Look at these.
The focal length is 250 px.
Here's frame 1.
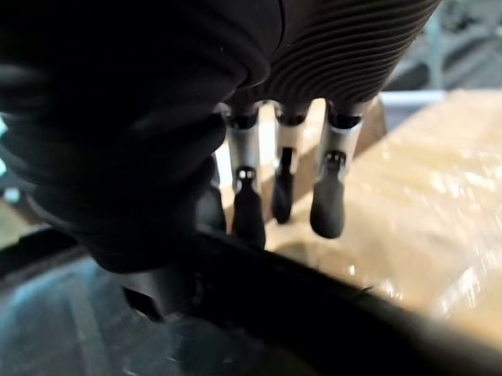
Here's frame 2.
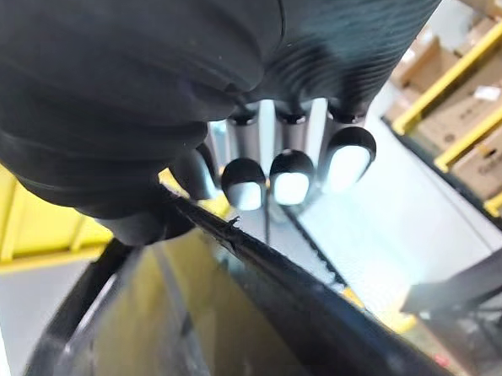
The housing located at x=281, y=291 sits 5.2 centimeters from the camera.
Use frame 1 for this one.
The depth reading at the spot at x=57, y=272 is 20.0 centimeters.
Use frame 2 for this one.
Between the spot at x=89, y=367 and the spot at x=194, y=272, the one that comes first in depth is the spot at x=194, y=272.
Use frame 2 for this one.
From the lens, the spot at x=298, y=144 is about 12.5 centimeters away.
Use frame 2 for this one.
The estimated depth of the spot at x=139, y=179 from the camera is 7.3 centimeters.
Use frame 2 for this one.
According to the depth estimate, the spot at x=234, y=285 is 6.4 centimeters from the camera.
